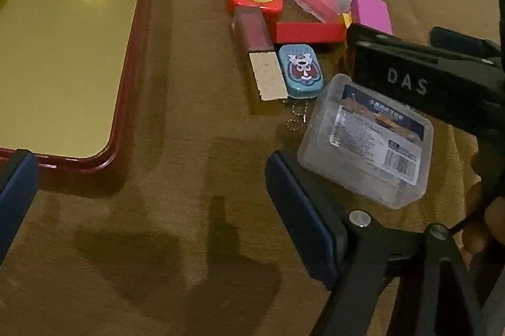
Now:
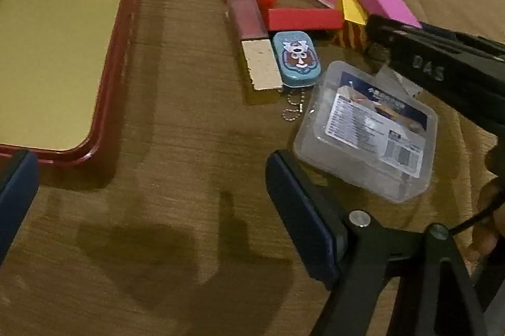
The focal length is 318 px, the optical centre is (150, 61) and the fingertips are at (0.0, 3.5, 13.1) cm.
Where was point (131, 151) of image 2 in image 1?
[141, 160]
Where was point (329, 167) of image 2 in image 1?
[329, 174]
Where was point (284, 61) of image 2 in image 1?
[289, 73]
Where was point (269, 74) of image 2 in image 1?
[275, 86]
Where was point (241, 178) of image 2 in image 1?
[244, 186]
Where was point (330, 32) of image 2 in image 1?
[332, 45]
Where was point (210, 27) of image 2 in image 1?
[216, 38]
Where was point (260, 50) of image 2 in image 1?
[266, 62]
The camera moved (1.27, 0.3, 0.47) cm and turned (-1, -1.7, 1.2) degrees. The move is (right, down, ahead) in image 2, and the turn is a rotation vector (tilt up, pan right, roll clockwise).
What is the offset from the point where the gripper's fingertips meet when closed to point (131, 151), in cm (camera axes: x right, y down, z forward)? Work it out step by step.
Same point in image 1: (141, 160)
Lens distortion: small
With the camera's turn undone = (141, 160) rotated by (1, 1.7, -1.2) degrees = (152, 154)
Shift in x = 152 - 131 = 21 px
Pixels from centre = 152 - 150 = 2 px
Depth = (focal length × move right - pixels from centre × move ahead) / shift = (318 × 1.27 - 2 × 0.47) / 21 = (403.86 - 0.94) / 21 = 402.92 / 21 = 19.2 cm
Right of the camera ≈ -1.2 cm
Down from the camera ≈ 5.6 cm
From the fingertips = (right, down, depth) - fingertips = (-1.2, 5.6, 19.2) - (0.0, 3.5, 13.1) = (-1.2, 2.1, 6.1) cm
Is that point where the fingertips would close? no
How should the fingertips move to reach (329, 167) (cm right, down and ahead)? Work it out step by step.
Same point in image 1: (329, 174)
Lens distortion: too large to triangulate
Estimated depth ≈ 16.5 cm
Right of the camera ≈ 11.0 cm
Down from the camera ≈ 6.5 cm
From the fingertips = (right, down, depth) - fingertips = (11.0, 6.5, 16.5) - (0.0, 3.5, 13.1) = (11.0, 3.0, 3.4) cm
Is that point where the fingertips would close? no
